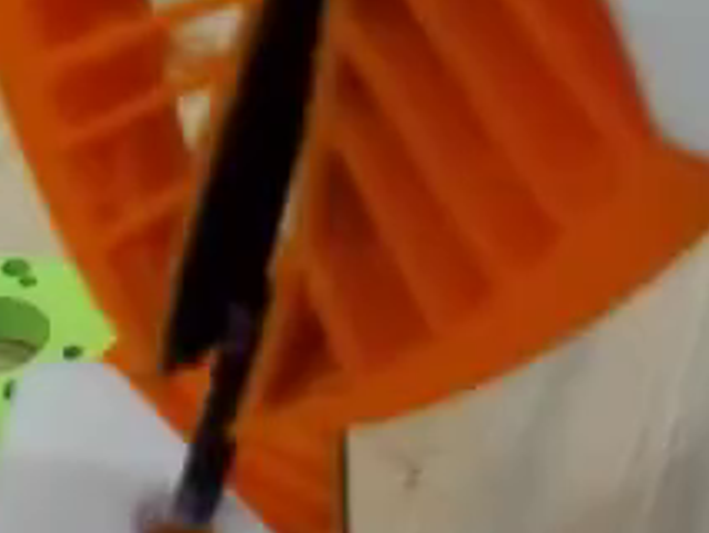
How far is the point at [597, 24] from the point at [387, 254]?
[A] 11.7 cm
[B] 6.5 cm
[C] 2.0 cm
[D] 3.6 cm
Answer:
D
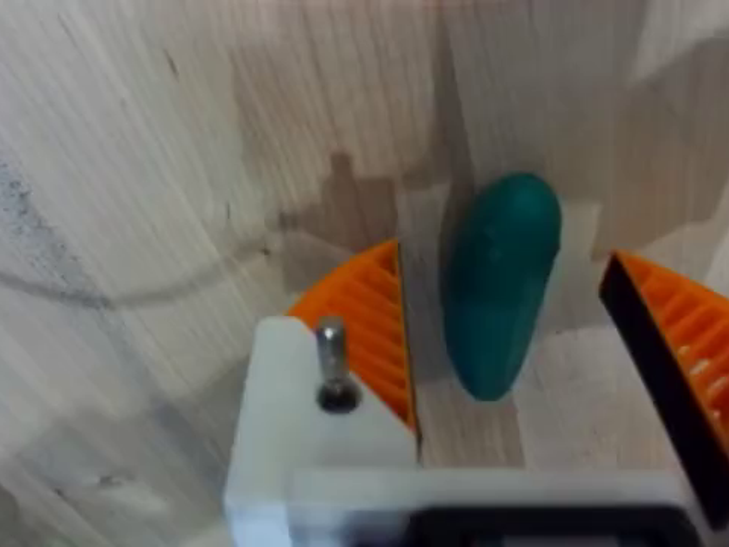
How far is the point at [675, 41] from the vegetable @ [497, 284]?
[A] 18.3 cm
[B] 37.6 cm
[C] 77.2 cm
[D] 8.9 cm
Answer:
D
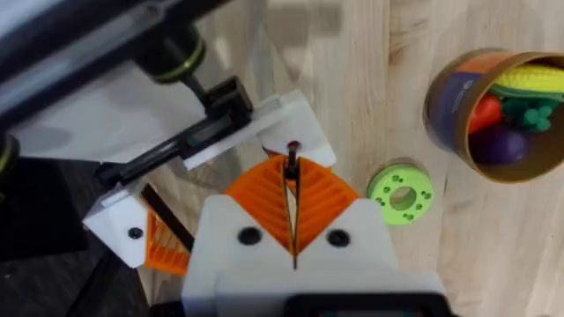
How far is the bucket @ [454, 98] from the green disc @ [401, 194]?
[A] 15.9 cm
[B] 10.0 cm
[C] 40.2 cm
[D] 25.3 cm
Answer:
A
